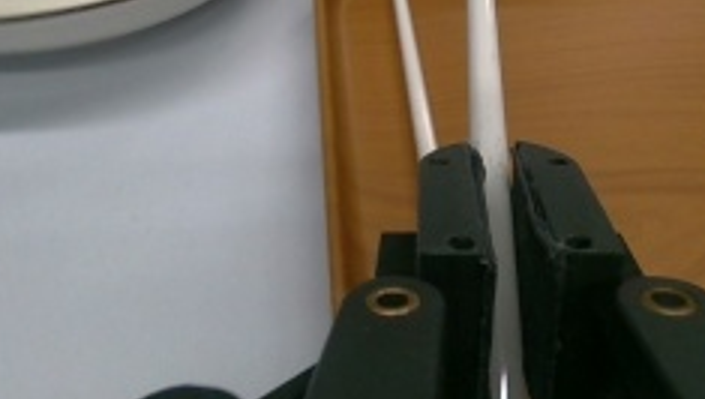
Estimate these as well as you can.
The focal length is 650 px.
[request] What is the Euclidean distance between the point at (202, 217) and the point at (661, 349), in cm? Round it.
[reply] The point at (661, 349) lies at a distance from the point at (202, 217) of about 13 cm.
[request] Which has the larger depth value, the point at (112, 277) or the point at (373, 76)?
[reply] Depth comparison of the point at (112, 277) and the point at (373, 76): the farther is the point at (373, 76).
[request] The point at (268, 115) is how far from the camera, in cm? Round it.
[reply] Relative to the camera, the point at (268, 115) sits at a depth of 19 cm.
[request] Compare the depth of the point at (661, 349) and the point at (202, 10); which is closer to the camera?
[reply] Of the point at (661, 349) and the point at (202, 10), the shallower in depth is the point at (661, 349).
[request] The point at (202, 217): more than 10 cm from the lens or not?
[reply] Yep
